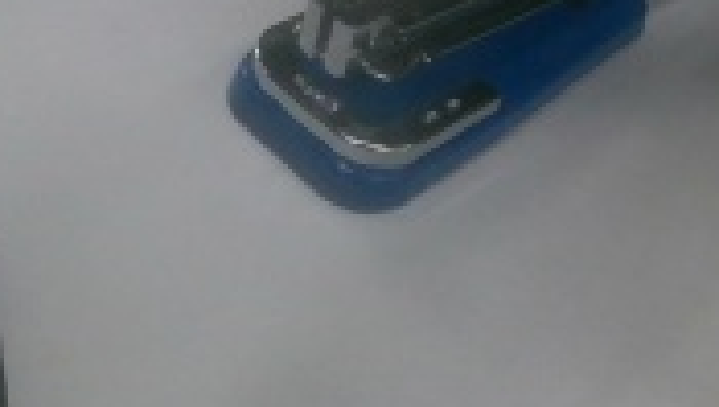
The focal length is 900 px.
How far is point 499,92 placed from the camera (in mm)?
233

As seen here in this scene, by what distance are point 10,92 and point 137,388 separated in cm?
9.2

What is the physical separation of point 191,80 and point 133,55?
0.70 inches

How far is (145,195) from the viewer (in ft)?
0.681

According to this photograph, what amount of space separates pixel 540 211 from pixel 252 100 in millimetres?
77

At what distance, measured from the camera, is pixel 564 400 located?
0.192m

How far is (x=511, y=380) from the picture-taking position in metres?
0.193

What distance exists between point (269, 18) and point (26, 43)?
2.72 inches

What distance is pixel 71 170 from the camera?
8.19 inches

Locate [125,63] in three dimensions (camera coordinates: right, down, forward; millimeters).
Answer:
(-63, -37, 236)

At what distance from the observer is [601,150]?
0.250 m

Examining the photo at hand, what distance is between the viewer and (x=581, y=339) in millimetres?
204

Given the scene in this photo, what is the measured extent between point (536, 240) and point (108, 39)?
12.6cm

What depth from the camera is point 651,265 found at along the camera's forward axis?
0.224m

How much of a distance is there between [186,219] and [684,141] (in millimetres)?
143

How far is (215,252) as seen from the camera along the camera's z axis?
0.200 meters

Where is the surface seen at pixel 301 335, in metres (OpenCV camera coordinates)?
(-0.013, 0.028, 0.190)

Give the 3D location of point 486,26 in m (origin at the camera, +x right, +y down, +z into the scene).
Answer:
(0.032, -0.045, 0.235)
